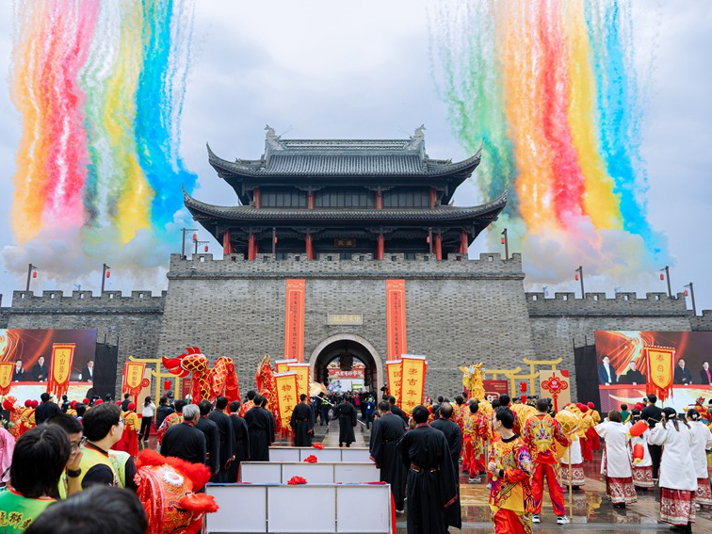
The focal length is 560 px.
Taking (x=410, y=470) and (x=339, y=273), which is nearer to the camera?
(x=410, y=470)

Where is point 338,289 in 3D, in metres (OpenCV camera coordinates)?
(-0.68, 0.87, 21.72)

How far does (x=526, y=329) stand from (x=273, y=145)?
1515 cm

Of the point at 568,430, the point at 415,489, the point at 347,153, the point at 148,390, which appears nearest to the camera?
the point at 415,489

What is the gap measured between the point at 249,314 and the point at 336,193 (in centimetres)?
725

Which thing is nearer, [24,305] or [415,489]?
[415,489]

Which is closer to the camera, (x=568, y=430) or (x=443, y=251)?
(x=568, y=430)

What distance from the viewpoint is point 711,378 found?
63.9 ft

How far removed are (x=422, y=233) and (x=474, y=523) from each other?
60.5ft

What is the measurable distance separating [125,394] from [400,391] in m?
7.10

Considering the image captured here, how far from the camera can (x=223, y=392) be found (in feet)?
29.9

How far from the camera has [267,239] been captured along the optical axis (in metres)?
24.7

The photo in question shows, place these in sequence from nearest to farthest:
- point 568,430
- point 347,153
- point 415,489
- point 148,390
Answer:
point 415,489
point 568,430
point 148,390
point 347,153

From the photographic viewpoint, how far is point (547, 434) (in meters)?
6.21

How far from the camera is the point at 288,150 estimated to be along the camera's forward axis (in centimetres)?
2826

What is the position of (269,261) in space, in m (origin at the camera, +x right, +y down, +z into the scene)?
(-3.42, -0.23, 22.06)

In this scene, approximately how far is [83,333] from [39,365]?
242cm

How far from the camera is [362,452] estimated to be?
27.9 ft

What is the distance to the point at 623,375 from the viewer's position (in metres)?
19.6

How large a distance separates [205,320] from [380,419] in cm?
1560

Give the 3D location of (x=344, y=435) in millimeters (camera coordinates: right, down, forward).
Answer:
(-282, 3971, 13178)

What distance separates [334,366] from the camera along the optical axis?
42658mm

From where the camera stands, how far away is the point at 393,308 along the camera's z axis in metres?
21.6
